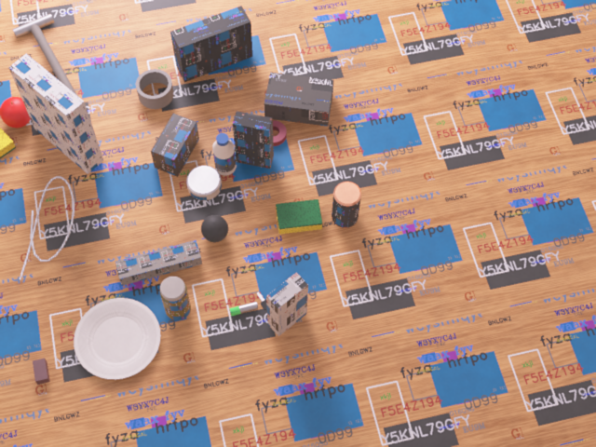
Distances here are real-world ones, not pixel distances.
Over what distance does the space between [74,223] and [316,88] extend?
0.702m

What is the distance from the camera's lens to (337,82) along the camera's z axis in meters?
2.557

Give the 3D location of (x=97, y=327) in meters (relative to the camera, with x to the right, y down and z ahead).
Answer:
(-0.466, 0.241, 2.225)

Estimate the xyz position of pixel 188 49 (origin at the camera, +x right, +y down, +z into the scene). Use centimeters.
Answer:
(-27.9, -44.3, 244.3)

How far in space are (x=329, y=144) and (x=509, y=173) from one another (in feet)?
1.526

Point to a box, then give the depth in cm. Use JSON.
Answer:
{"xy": [158, 263], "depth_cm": 226.5}

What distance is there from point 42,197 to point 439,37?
114.3 cm

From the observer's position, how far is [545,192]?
7.900 ft

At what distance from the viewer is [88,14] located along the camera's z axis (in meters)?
2.654

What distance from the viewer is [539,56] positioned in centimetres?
260.3

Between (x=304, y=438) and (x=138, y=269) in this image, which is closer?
(x=304, y=438)

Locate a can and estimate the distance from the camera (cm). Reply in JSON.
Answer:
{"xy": [204, 182], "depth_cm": 237.1}

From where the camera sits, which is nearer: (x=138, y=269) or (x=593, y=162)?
(x=138, y=269)

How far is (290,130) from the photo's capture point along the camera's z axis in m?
2.485

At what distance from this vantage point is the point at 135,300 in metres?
2.263

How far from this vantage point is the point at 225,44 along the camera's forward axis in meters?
2.493

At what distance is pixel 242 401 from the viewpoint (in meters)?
2.152

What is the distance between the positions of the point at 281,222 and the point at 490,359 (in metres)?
0.590

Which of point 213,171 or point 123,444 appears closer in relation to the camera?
point 123,444
